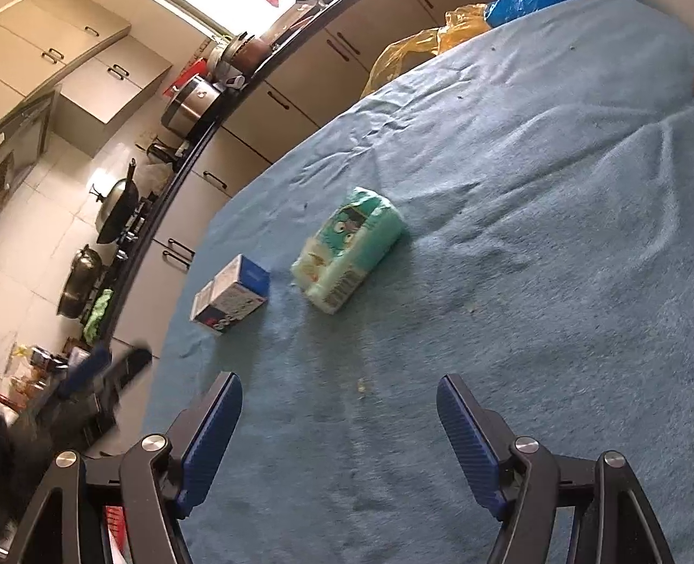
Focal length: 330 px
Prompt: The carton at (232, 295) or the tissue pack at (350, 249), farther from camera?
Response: It would be the carton.

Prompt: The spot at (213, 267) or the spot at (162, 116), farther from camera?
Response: It would be the spot at (162, 116).

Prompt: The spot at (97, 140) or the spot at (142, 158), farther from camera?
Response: It would be the spot at (142, 158).

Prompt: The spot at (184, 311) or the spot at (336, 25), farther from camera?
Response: It would be the spot at (336, 25).

